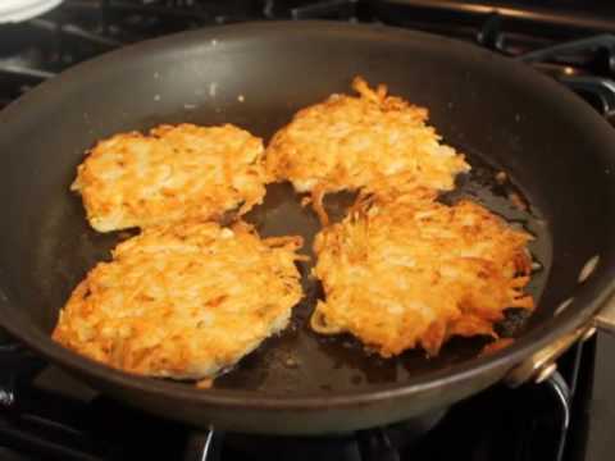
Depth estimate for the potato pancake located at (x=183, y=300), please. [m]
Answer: about 0.490 metres
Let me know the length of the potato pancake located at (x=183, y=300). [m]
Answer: about 0.105 metres
